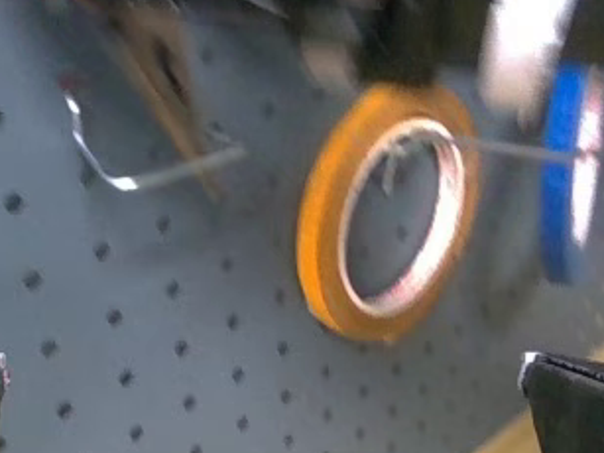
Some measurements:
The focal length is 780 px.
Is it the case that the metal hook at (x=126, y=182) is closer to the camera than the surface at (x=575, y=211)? yes
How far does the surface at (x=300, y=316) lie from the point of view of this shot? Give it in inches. 12.3 inches
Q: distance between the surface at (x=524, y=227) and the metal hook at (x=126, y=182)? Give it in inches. 9.8 inches
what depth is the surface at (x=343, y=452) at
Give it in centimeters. 35.9 centimeters
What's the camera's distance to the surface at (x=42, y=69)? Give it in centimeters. 20.9 centimeters
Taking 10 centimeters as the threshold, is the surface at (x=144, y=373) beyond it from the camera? yes
